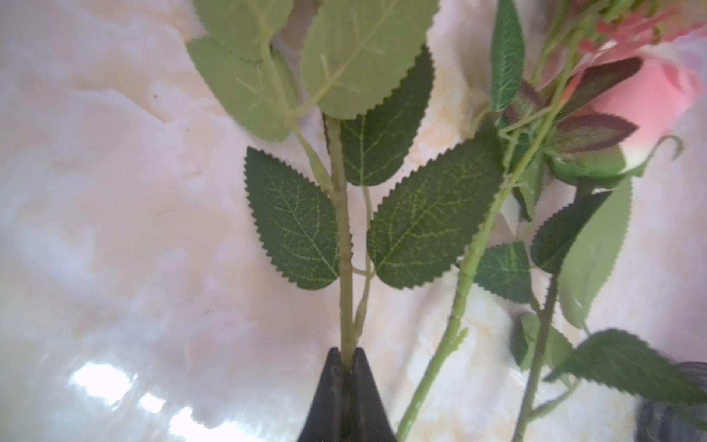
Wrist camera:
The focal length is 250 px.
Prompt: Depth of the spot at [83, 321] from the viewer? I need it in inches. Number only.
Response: 3.2

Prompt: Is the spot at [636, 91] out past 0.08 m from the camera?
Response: Yes

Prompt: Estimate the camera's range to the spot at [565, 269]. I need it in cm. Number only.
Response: 12.2

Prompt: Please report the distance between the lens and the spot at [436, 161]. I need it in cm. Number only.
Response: 7.4

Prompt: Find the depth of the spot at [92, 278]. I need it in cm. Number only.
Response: 8.1

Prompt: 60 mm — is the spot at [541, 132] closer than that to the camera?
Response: No

